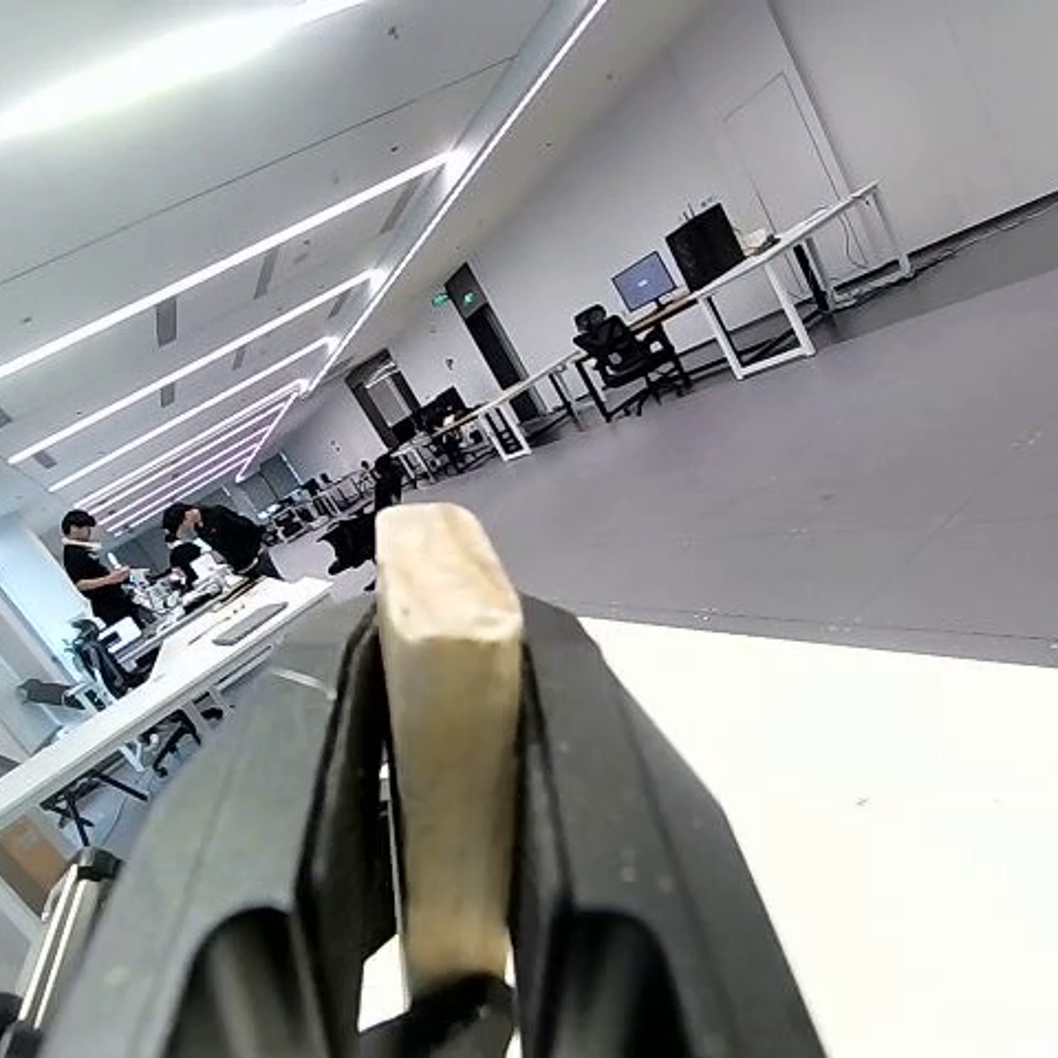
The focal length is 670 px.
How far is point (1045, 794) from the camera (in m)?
0.323
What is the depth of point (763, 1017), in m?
0.046
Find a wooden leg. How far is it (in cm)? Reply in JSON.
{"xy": [448, 662], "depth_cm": 6.8}
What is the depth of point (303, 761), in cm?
6.2
